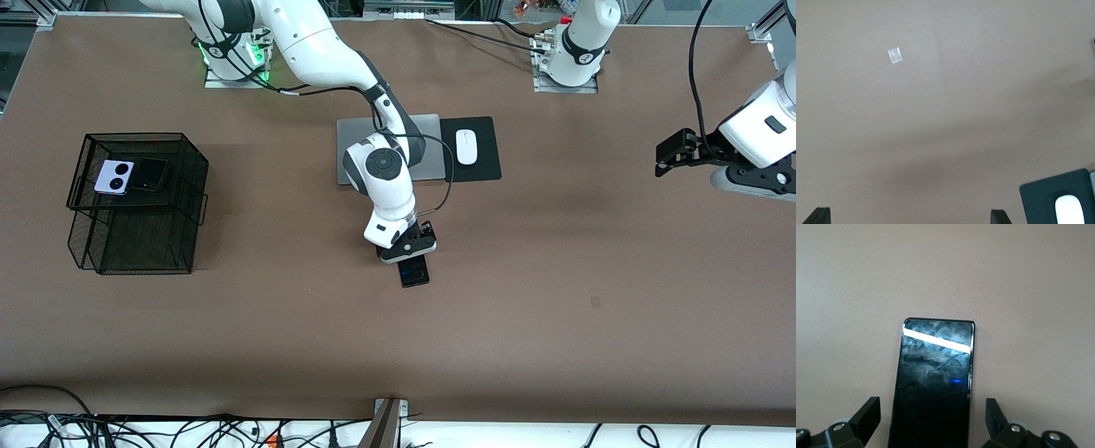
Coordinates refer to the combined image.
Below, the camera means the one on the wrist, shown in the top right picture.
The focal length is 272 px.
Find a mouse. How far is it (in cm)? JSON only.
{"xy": [1069, 217], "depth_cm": 61.8}
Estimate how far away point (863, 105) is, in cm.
60.4
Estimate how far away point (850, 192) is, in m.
0.63
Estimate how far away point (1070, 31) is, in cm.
57.9
